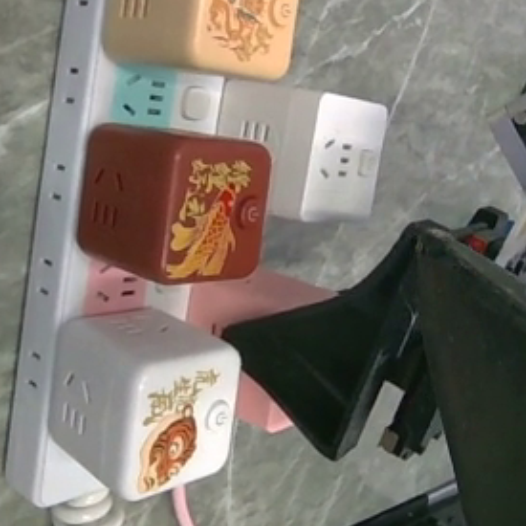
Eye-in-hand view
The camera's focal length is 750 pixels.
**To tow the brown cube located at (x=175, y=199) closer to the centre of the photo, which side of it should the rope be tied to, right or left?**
Right

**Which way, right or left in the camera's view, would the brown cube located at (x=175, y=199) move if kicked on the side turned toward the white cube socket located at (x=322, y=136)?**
Left

